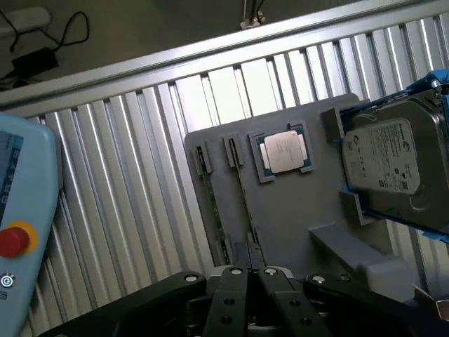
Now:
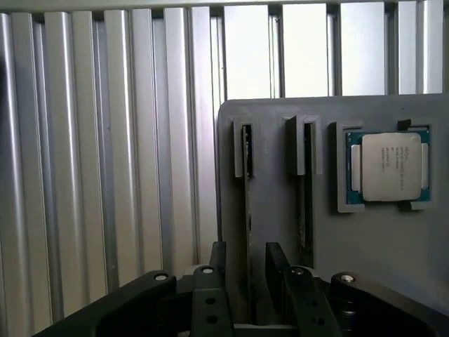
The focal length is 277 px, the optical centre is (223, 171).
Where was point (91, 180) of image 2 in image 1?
[121, 194]
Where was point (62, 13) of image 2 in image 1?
[87, 104]
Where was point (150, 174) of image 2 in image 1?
[154, 184]
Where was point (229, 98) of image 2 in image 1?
[188, 132]
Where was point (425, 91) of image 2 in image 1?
[300, 104]
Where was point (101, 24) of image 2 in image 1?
[109, 104]
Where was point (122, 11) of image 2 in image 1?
[119, 96]
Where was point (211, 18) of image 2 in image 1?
[170, 87]
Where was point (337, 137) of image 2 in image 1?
[250, 142]
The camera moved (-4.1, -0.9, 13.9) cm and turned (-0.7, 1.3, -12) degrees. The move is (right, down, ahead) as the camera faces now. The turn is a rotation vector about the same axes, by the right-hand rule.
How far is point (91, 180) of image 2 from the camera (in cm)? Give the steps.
Match in image 1: (121, 194)
Lens distortion: small
Without the rotation = (121, 194) rotated by (0.7, -1.3, 12) degrees = (112, 168)
Shift in x = 112 - 91 = 21 px
Pixels from centre = 112 - 223 = -111 px
Depth = (focal length × move right - pixels from centre × move ahead) / shift = (277 × (-4.1) - (-111) × 13.9) / 21 = (-1135.7 - (-1542.9)) / 21 = 407.2 / 21 = 19.4 cm
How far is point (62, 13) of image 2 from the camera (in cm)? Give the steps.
Match in image 1: (87, 104)
Lens distortion: small
Without the rotation = (87, 104) rotated by (0.7, -1.3, 12) degrees = (96, 72)
Shift in y = 72 - 13 = 59 px
Pixels from centre = 72 - 171 = -99 px
Depth = (focal length × move down - pixels from centre × move ahead) / shift = (277 × (-0.9) - (-99) × 13.9) / 59 = (-249.3 - (-1376.1)) / 59 = 1126.8 / 59 = 19.1 cm
